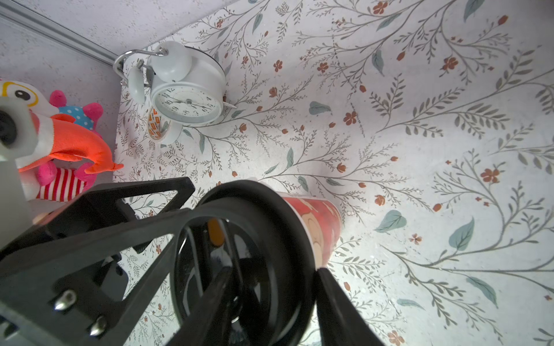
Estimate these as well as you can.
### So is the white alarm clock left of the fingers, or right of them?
left

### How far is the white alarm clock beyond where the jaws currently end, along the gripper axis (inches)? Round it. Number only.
8

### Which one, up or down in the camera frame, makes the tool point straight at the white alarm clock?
up

